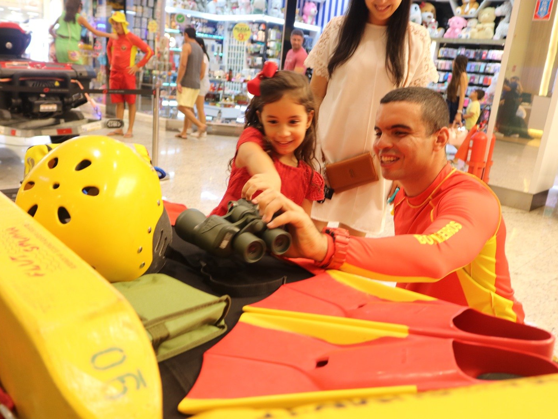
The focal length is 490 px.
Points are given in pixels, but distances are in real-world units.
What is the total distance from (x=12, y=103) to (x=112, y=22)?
9.05 feet

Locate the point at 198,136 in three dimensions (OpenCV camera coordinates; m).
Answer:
(-1.37, -1.24, 8.27)

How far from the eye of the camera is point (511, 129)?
562 cm

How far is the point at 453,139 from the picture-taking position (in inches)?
193

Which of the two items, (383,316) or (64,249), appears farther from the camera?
(383,316)

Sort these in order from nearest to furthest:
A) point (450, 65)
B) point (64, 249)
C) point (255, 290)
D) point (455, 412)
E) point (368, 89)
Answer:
point (455, 412) → point (64, 249) → point (255, 290) → point (368, 89) → point (450, 65)

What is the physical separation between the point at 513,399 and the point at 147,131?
26.9ft

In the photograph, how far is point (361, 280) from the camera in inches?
45.1

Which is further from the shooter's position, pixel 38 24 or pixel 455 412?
pixel 38 24

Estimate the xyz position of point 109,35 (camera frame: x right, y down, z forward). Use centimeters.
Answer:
(-243, -249, 697)

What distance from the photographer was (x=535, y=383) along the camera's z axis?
0.63m

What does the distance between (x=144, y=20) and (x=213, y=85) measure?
1.68 m

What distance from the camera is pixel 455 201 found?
133cm

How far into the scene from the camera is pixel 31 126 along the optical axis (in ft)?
15.6

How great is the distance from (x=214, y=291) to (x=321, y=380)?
1.36 ft

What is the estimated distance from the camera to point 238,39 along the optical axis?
9094mm

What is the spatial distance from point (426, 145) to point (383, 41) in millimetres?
797

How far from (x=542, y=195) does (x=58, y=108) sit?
17.9ft

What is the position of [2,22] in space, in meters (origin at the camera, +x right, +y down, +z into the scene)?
(-3.05, -2.06, 5.34)

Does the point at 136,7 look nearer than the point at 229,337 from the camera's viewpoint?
No

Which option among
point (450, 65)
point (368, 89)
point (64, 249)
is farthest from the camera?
point (450, 65)

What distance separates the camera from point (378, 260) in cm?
116

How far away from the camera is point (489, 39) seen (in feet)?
30.7
